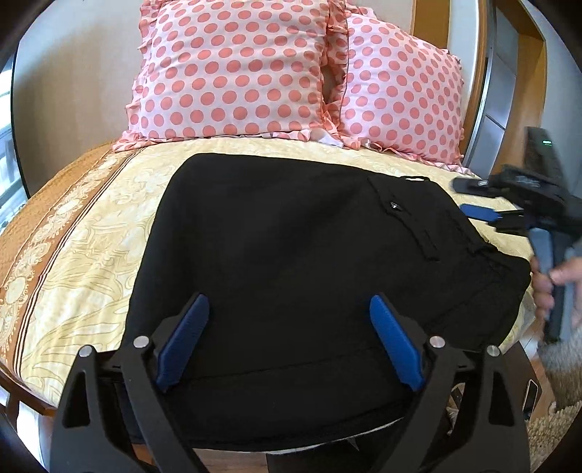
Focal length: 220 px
Which sits further from the lens, the spot at column 313, row 286 or the spot at column 152, row 107?
Answer:
the spot at column 152, row 107
When you look at this picture and think about how far things are from the camera, which would you say is nearer, the spot at column 167, row 322 or the spot at column 201, row 311?
Answer:
the spot at column 167, row 322
Tell me the distance from the camera to the spot at column 172, row 295.
Answer:
110 mm
Compare the spot at column 436, row 345 with the spot at column 322, row 378: which one is closer to the camera?
Answer:
the spot at column 436, row 345
How far do you reckon the spot at column 201, row 311 is from the spot at column 167, row 322?
Answer:
24 mm
